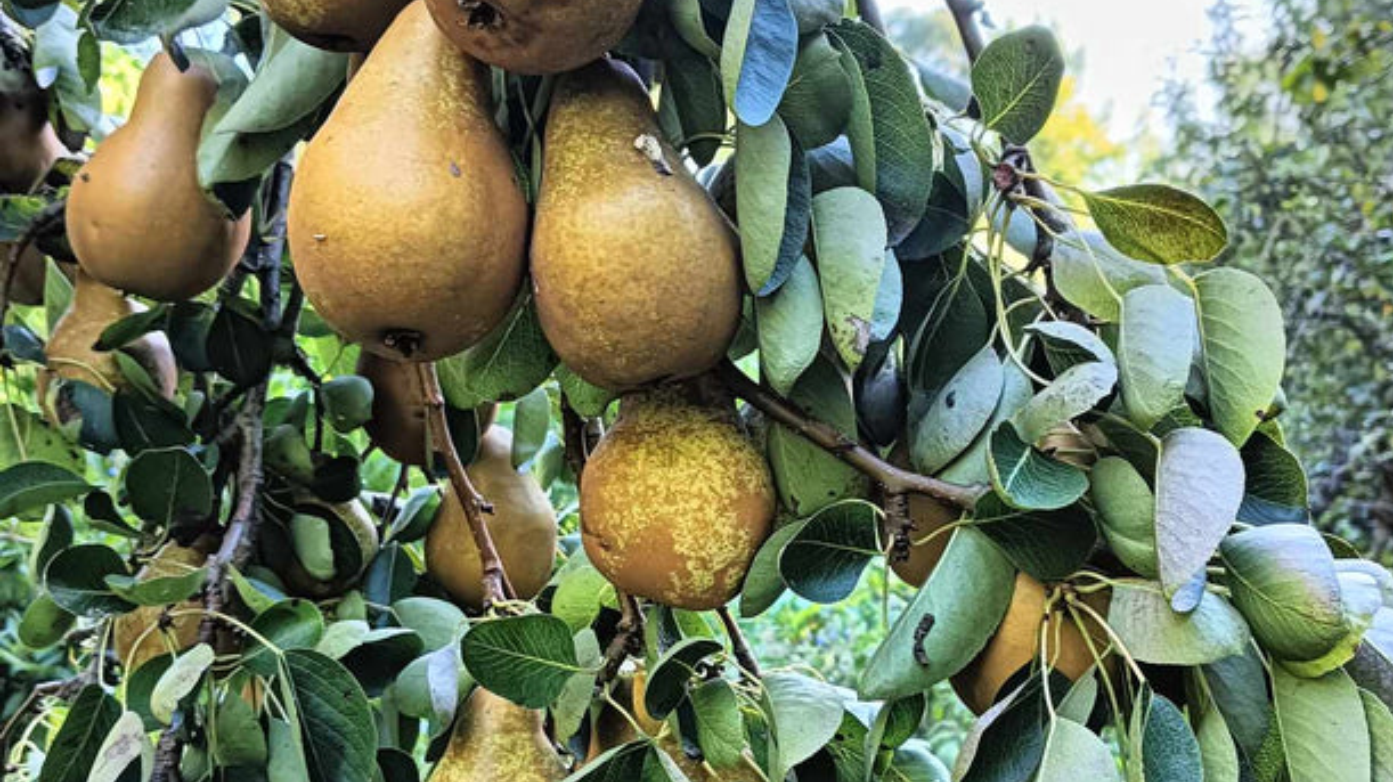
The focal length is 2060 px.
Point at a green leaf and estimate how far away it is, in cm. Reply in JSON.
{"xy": [1017, 83], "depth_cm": 73.5}
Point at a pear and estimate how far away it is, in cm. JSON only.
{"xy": [409, 204], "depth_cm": 64.4}
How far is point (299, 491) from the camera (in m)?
1.057
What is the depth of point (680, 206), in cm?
66.4
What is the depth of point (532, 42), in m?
0.637
